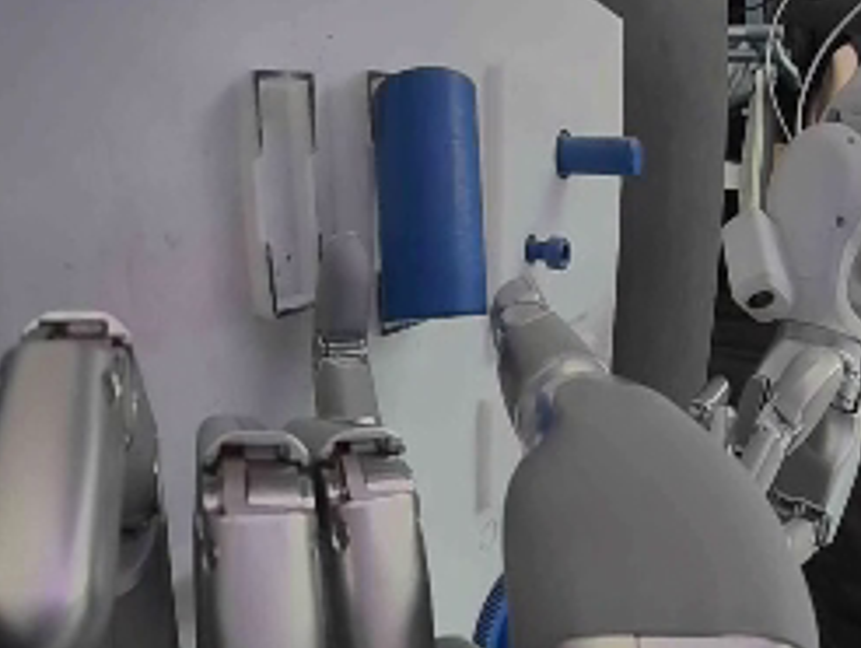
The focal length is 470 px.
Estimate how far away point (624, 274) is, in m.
0.34
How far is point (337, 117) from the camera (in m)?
0.13
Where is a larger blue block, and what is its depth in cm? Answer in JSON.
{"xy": [432, 194], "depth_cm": 12.6}
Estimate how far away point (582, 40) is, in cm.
24.4
